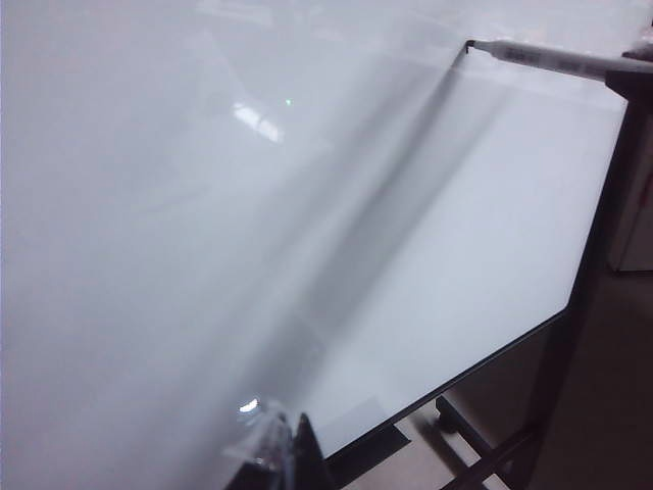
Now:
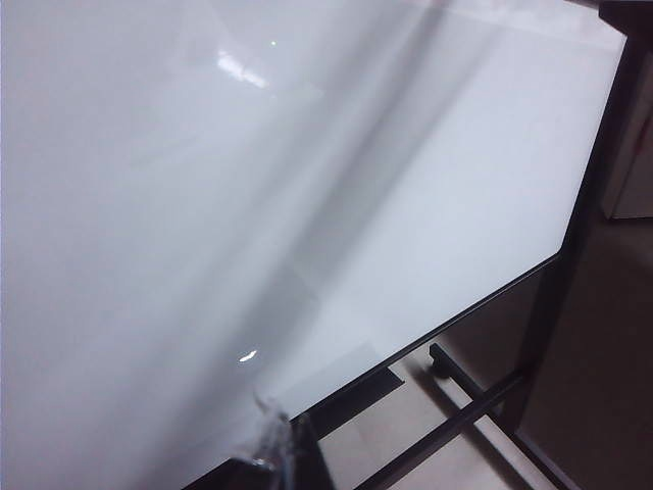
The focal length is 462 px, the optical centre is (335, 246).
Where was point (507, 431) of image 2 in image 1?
[515, 488]
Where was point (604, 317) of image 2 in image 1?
[614, 372]
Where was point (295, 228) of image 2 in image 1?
[305, 277]
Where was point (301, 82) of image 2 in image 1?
[316, 138]
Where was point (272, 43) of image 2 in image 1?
[287, 101]
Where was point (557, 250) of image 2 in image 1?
[565, 304]
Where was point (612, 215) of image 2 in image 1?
[619, 267]
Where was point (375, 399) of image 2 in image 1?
[383, 456]
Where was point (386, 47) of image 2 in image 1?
[398, 107]
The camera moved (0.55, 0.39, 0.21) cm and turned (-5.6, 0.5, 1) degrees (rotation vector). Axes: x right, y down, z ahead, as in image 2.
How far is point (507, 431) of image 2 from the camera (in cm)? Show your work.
Same point in image 1: (515, 488)
Lens distortion: small
With the camera's turn undone = (515, 488) rotated by (5.6, -0.5, -1) degrees = (506, 429)
Disparity in y = 429 - 431 = -2 px, too small to triangulate
Estimated depth ≈ 108.9 cm
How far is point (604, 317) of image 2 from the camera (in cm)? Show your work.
Same point in image 1: (614, 372)
Lens distortion: small
With the camera's turn undone = (614, 372) rotated by (5.6, -0.5, -1) degrees = (605, 319)
Disparity in y = 319 - 317 = 2 px, too small to triangulate
Estimated depth ≈ 136.4 cm
